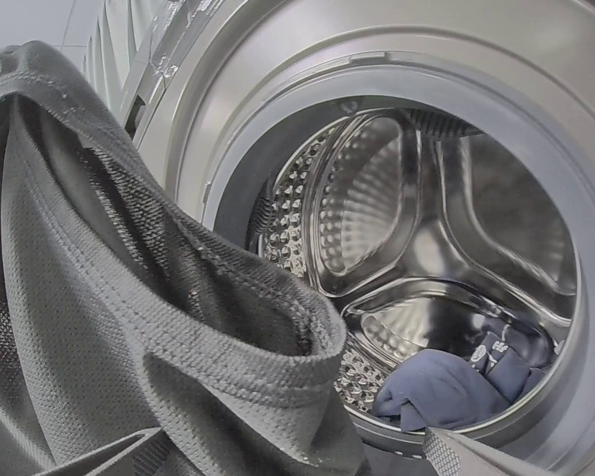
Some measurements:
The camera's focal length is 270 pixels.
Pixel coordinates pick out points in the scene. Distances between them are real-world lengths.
[INFO] the spot at pixel (440, 261) distance from the spot at pixel (420, 258): 3.1 centimeters
[INFO] the spot at pixel (218, 184) camera depth: 21.7 centimeters
[INFO] distance from camera to the spot at pixel (440, 261): 37.8 centimeters
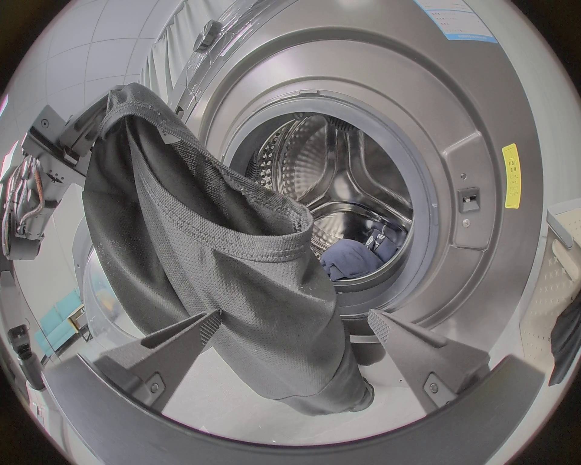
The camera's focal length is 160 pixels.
[INFO] the spot at pixel (223, 126) distance from the spot at pixel (337, 267): 31.1 centimeters
[INFO] the spot at pixel (292, 194) camera depth: 54.1 centimeters
[INFO] distance from camera to the spot at pixel (364, 299): 20.1 centimeters
